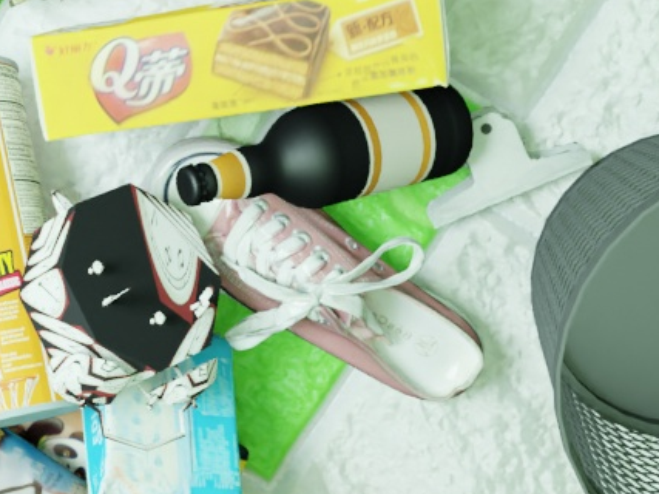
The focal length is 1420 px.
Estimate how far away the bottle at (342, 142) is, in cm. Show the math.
Endpoints: (174, 184), (471, 125)
True size ≈ 17.3 cm
Size in the image = √((471 - 174)² + (184 - 125)²) = 303 px
Distance = focal length · true size / size in the image = 1420 · 17.3 / 303 = 81.1 cm
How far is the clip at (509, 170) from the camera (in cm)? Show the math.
Endpoints: (427, 215), (587, 150)
True size ≈ 10.6 cm
Size in the image = √((587 - 427)² + (215 - 150)²) = 173 px
Distance = focal length · true size / size in the image = 1420 · 10.6 / 173 = 87.0 cm
